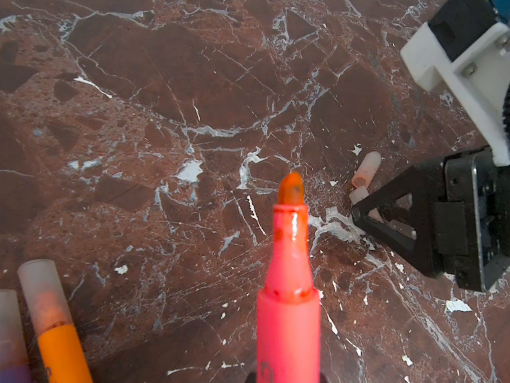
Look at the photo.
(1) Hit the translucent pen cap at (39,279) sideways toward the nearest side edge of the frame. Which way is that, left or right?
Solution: left
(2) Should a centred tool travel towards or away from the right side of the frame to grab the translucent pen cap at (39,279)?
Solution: away from
